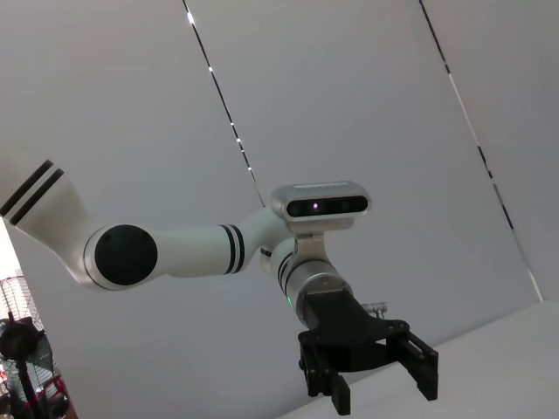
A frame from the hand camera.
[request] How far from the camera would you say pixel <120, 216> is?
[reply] 874 millimeters
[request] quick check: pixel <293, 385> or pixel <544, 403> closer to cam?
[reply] pixel <544, 403>
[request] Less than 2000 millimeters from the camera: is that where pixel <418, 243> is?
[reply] yes
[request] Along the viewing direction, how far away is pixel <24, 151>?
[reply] 859 millimeters
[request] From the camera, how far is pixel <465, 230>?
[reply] 962 millimeters
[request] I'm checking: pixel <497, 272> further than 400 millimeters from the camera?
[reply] yes
